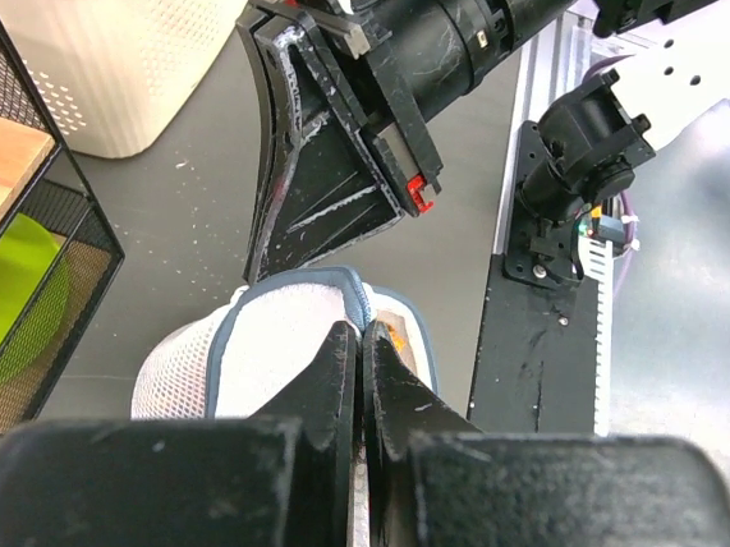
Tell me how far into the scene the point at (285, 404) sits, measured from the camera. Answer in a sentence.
The point at (285, 404) is at a depth of 8.5 centimetres.
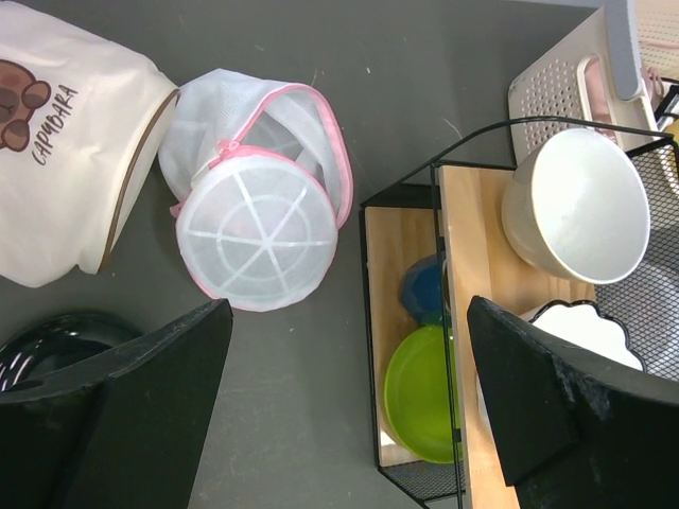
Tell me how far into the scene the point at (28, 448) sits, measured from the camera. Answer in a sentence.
The point at (28, 448) is at a depth of 5.7 centimetres.
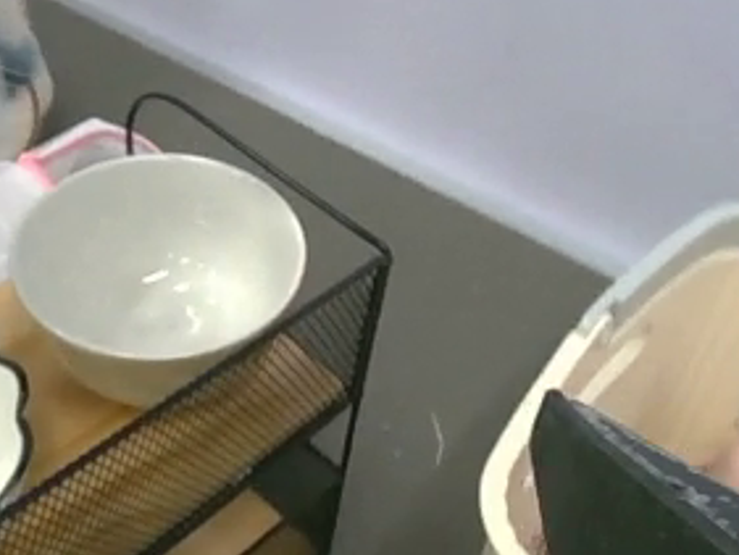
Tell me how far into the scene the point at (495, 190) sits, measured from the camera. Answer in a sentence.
The point at (495, 190) is at a depth of 80.9 centimetres.
